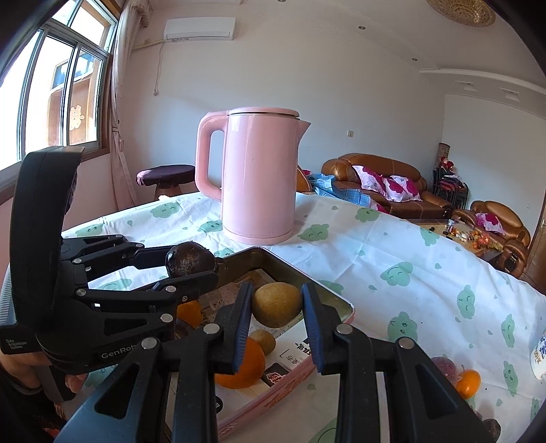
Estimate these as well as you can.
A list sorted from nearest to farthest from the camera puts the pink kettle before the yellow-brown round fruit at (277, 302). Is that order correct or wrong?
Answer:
Wrong
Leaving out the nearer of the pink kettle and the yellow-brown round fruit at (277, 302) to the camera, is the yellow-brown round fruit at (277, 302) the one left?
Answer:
No
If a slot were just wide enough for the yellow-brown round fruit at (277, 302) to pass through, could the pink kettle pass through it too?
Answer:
No
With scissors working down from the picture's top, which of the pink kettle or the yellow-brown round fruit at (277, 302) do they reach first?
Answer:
The pink kettle
